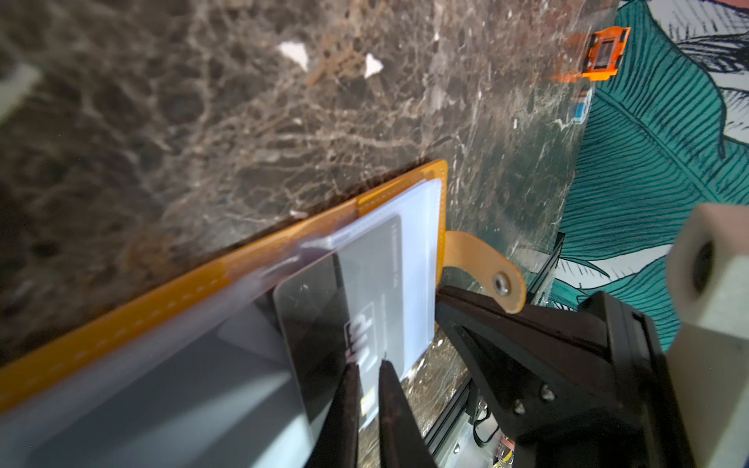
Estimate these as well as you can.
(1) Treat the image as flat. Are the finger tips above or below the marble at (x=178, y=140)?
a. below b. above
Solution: a
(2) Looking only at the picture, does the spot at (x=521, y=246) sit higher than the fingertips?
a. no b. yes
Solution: b
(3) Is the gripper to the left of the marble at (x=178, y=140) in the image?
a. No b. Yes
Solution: a
